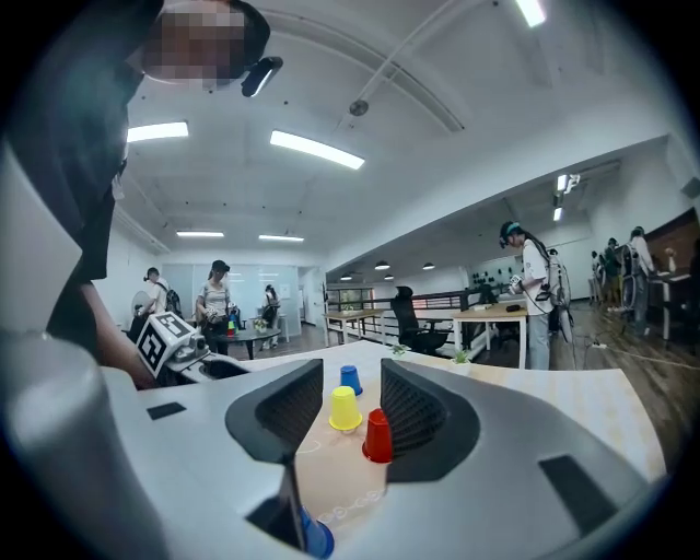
<question>need distance pixel 383,230 to pixel 272,156
Options: 4.0 ft | 8.6 ft | 1.9 ft</question>
<answer>8.6 ft</answer>
<question>need distance pixel 302,275 to pixel 362,160
Options: 15.6 ft | 30.6 ft</question>
<answer>15.6 ft</answer>
<question>How far off is pixel 362,160 from whoever took this picture?
Options: 6.3 ft | 13.1 ft</question>
<answer>6.3 ft</answer>
